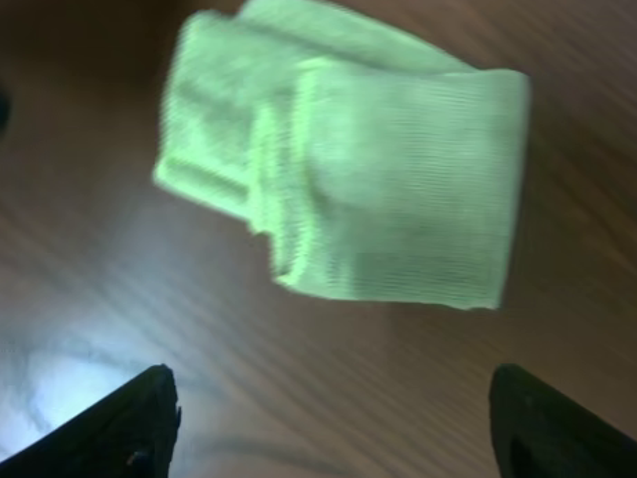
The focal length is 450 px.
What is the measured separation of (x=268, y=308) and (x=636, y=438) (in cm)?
21.9

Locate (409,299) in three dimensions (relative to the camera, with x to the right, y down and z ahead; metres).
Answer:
(0.042, 0.027, 0.205)

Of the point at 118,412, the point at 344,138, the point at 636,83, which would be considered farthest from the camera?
the point at 636,83

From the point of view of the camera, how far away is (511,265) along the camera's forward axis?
244 mm

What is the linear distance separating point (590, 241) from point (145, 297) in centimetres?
24.3

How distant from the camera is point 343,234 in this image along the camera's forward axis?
0.667 ft

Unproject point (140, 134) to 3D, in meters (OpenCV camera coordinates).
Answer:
(-0.091, -0.053, 0.230)

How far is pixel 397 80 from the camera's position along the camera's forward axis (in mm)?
206

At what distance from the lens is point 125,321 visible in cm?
22.7

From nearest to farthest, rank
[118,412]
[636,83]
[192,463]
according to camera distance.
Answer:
[118,412] < [192,463] < [636,83]

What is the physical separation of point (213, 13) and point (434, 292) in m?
0.180

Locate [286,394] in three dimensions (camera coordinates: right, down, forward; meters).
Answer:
(-0.016, 0.080, 0.233)

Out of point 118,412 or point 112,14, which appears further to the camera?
point 112,14

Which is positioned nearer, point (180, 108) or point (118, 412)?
point (118, 412)

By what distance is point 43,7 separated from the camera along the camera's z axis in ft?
0.747

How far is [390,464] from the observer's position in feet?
0.775

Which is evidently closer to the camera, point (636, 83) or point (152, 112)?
point (152, 112)

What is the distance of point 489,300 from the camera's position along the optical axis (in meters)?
0.210

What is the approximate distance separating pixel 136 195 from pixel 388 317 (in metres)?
0.145

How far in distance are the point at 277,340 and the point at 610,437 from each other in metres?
0.183

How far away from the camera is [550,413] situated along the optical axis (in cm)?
7.1

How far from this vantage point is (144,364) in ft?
0.748

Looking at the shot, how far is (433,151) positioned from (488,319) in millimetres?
100
